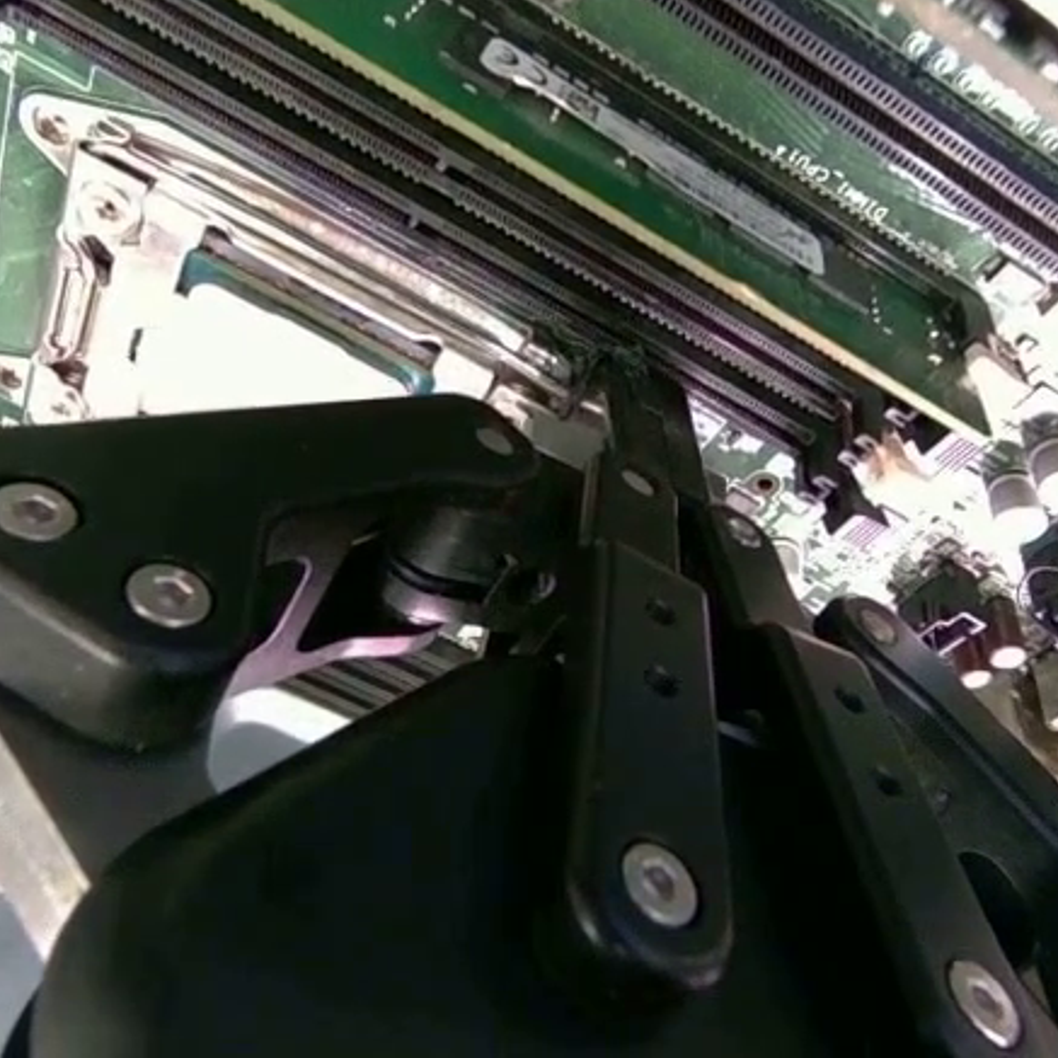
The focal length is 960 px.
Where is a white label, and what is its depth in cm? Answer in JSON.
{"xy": [720, 197], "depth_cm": 11.6}
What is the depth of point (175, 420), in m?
0.090
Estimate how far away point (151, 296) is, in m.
0.154
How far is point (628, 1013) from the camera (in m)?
0.061
